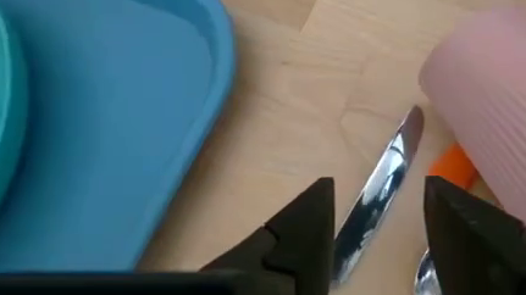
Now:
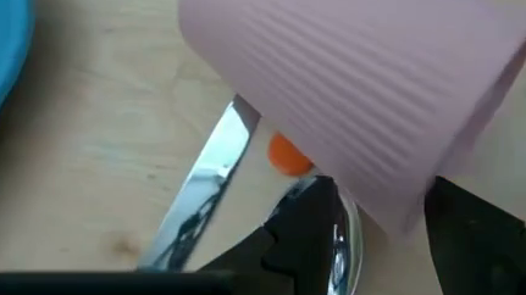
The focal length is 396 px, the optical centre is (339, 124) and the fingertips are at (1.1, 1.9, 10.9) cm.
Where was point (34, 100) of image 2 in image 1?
[226, 119]
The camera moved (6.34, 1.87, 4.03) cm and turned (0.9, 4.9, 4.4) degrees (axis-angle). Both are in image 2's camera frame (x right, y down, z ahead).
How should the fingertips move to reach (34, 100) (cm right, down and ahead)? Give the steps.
Same point in image 1: (226, 119)
Lens distortion: small
With the camera's turn undone = (226, 119) rotated by (-0.9, -4.9, -4.4) degrees = (189, 135)
Shift in x = 189 - 34 = 155 px
Pixels from centre = 189 - 339 = -150 px
Depth = (focal length · move right - pixels from centre · move ahead) / shift = (396 · 6.34 - (-150) · 4.03) / 155 = (2510.64 - (-604.5)) / 155 = 3115.14 / 155 = 20.1 cm
Right of the camera ≈ -15.7 cm
Down from the camera ≈ -1.2 cm
Offset = (right, down, depth) - fingertips = (-15.7, -1.2, 20.1) - (1.1, 1.9, 10.9) = (-16.8, -3.1, 9.2) cm
Would the fingertips close on that exact spot? no
